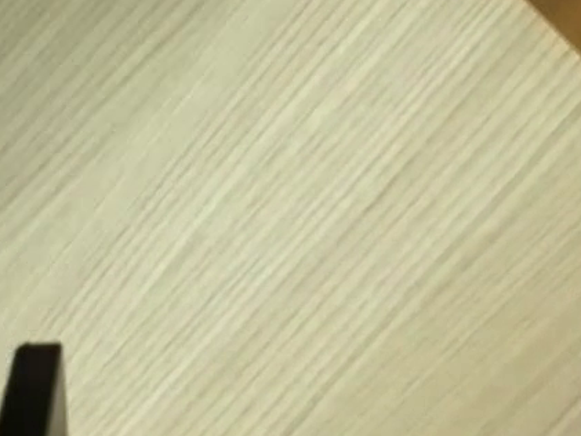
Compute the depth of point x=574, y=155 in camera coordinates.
41.6 cm

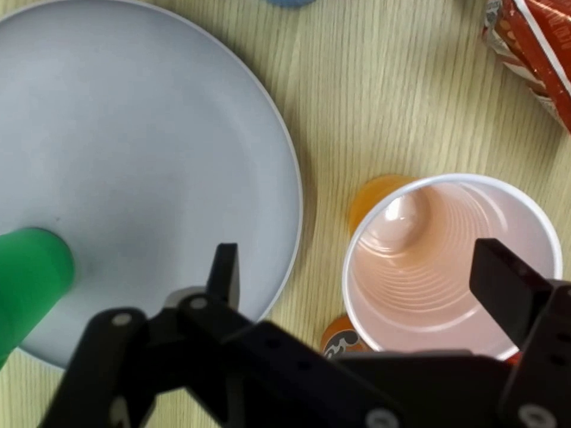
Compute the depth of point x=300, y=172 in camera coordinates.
29.2 cm

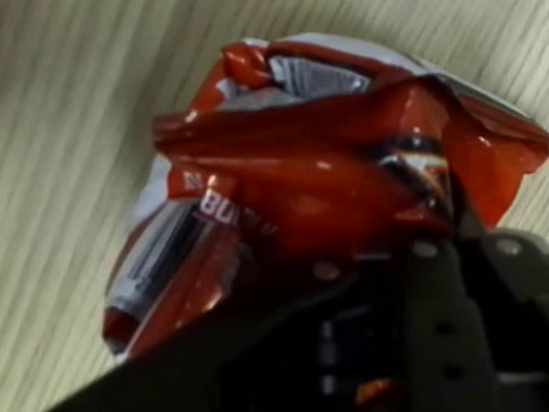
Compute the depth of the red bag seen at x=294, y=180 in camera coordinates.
13.6 cm

